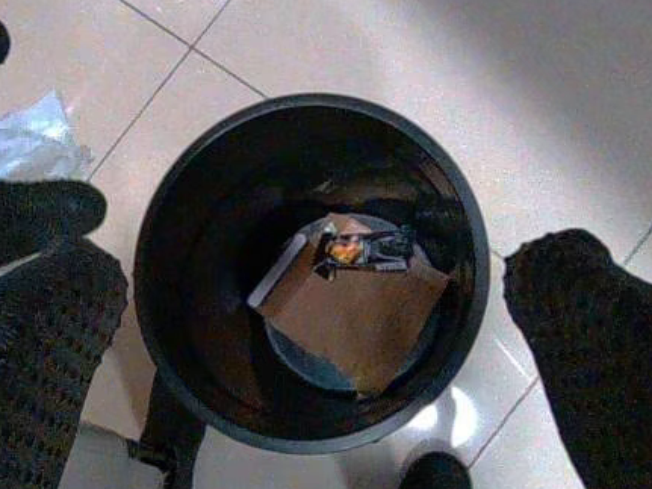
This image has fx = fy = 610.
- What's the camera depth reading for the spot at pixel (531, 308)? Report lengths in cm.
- About 9.9 cm.
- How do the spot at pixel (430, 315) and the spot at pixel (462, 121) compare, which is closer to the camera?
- The spot at pixel (430, 315).
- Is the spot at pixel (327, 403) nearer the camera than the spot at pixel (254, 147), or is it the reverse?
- The spot at pixel (254, 147).
